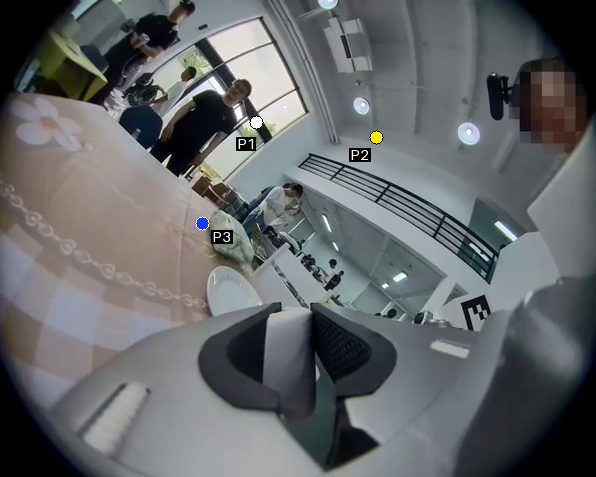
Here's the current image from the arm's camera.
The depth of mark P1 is 331.6 cm.
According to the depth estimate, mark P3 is 35.6 cm from the camera.
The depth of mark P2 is 392.6 cm.
